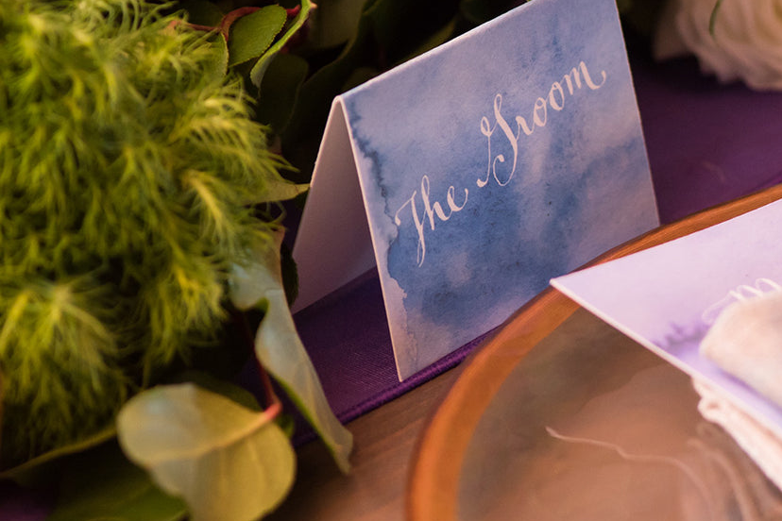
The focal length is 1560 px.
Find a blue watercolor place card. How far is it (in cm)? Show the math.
Position in the image: (484, 172)
Edges: (297, 307), (622, 38)
Apparent size = √((622 - 297)² + (307 - 38)²) = 422 px
Real size ≈ 7.2 cm
Distance from the camera = focal length · real size / apparent size = 1560 · 7.2 / 422 = 26.6 cm
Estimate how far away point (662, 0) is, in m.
0.35
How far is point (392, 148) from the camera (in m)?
0.25
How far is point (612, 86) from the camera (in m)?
0.28
